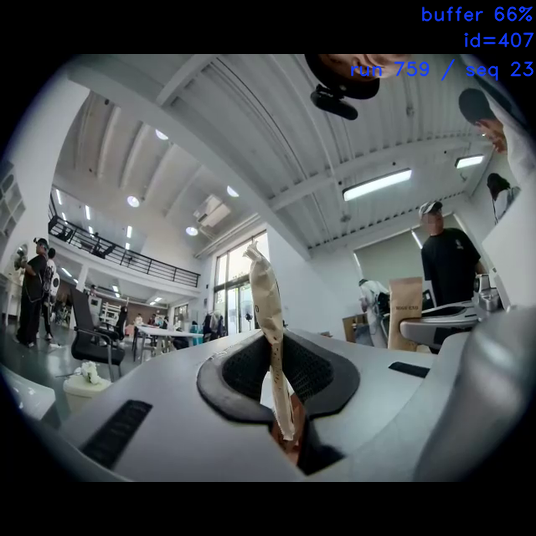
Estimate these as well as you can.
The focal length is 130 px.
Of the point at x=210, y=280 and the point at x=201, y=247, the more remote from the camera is the point at x=201, y=247.
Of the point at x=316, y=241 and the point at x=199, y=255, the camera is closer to the point at x=316, y=241.
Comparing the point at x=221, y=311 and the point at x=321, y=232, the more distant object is the point at x=221, y=311.
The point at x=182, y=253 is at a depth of 5.7 m.
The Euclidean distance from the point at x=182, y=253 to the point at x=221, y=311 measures 3.6 m.
